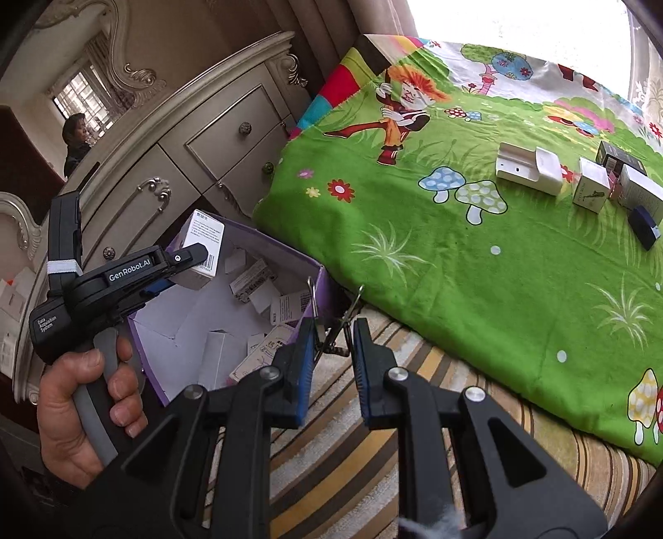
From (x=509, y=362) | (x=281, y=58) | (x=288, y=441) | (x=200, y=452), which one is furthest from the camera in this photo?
(x=281, y=58)

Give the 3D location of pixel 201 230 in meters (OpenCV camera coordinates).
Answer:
(-0.134, -0.027, 0.228)

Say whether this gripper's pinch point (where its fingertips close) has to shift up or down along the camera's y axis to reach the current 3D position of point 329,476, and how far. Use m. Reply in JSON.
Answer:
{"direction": "down", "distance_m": 0.076}

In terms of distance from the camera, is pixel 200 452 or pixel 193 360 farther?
pixel 193 360

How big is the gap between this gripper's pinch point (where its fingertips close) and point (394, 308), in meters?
0.08

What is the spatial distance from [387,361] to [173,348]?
0.45 meters

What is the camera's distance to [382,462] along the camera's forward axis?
0.324 feet

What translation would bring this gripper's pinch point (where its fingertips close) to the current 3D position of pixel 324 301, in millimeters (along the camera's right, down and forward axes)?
(-12, 4, 109)

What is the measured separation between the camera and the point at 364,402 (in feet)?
0.23

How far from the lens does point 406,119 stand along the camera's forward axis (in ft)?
1.16

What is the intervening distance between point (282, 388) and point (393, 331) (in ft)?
0.41

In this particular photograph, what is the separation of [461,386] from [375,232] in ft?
0.53

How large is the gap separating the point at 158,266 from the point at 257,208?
0.20m

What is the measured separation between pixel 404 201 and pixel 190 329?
42.2 cm

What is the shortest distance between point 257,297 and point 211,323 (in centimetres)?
12.6

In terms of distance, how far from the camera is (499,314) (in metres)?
0.17

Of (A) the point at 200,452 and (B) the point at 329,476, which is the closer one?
(A) the point at 200,452

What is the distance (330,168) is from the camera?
0.30 metres

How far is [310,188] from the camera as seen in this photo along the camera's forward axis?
28.0 cm

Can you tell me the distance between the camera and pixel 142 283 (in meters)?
0.14

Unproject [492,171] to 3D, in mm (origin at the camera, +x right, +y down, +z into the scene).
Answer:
(182, -100, 243)

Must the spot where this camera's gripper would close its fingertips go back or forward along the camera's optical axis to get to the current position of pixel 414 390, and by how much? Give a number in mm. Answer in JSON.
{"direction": "back", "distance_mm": 61}

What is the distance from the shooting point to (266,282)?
0.36 metres

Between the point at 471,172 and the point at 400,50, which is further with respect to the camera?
the point at 400,50

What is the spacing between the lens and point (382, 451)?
10.4 centimetres

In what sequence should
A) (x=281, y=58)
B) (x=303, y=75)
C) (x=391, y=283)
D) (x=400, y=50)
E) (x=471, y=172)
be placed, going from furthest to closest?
(x=303, y=75) > (x=281, y=58) > (x=400, y=50) > (x=471, y=172) > (x=391, y=283)

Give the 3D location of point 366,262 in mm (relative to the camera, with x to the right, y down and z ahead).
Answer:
(27, 4, 229)
